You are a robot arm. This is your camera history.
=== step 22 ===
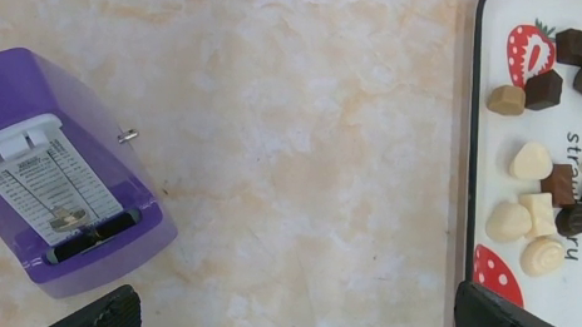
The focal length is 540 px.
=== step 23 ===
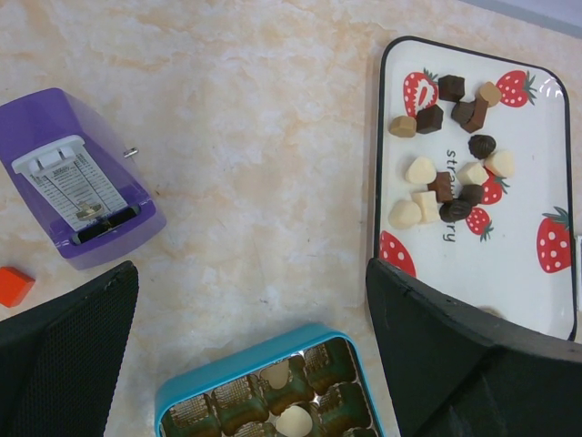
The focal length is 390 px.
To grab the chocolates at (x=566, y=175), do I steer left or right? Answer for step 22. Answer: right
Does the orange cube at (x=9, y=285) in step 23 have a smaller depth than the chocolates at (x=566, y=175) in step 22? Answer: yes
